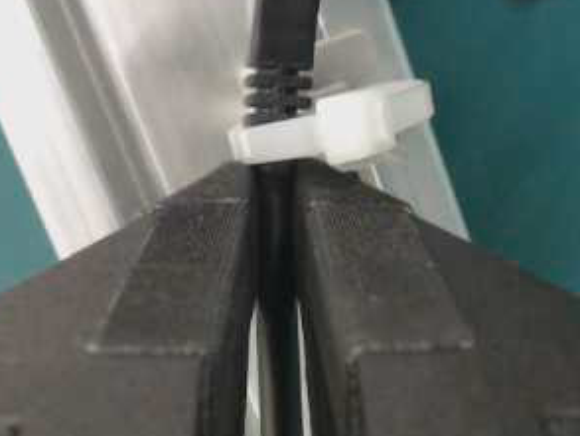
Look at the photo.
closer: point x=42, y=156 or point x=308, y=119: point x=308, y=119
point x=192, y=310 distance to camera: 11 centimetres
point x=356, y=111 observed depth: 13 centimetres
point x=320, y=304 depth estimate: 12 centimetres
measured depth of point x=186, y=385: 10 centimetres
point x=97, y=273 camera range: 11 centimetres
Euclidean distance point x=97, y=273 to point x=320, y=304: 2 centimetres
